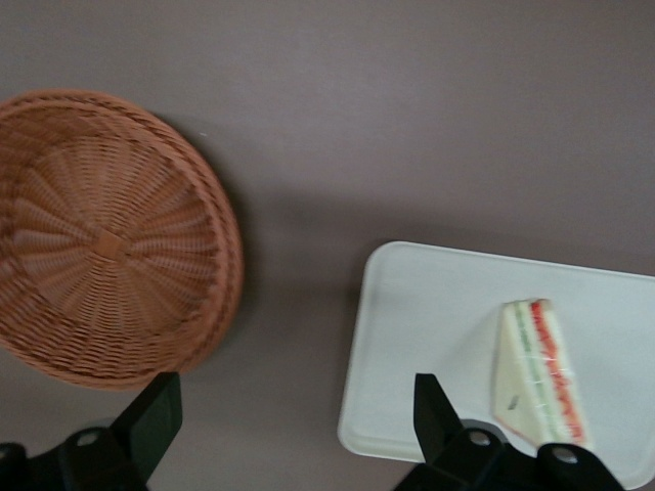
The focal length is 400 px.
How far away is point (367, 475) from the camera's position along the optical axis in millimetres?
492

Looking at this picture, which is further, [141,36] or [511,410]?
[511,410]

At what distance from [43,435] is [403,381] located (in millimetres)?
452

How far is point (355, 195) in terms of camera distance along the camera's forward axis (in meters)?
0.40

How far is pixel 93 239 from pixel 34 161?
0.304 ft

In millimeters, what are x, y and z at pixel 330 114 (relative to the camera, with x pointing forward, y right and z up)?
(384, 0, 133)

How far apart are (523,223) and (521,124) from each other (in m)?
0.10

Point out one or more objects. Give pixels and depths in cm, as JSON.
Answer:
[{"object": "tray", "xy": [430, 339], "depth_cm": 44.0}]

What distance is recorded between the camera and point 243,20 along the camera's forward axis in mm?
366

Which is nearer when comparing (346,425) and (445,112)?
(445,112)

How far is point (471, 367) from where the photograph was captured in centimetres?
44.8

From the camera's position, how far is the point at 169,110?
38.7 centimetres

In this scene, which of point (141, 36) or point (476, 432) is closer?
point (476, 432)

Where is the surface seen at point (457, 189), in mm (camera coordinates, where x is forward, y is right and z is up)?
(399, 128, 61)

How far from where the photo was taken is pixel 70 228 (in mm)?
410

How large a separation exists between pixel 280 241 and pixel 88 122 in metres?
0.21

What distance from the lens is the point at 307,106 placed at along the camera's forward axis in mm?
383

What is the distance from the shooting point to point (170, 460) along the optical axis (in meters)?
0.50
